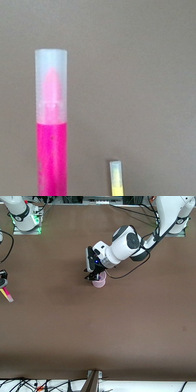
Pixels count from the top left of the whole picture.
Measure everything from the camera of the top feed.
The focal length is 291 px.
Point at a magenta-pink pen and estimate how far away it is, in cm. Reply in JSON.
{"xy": [50, 166], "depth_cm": 14.2}
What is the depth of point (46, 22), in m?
0.36
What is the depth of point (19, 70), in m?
0.38
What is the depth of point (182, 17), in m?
0.36
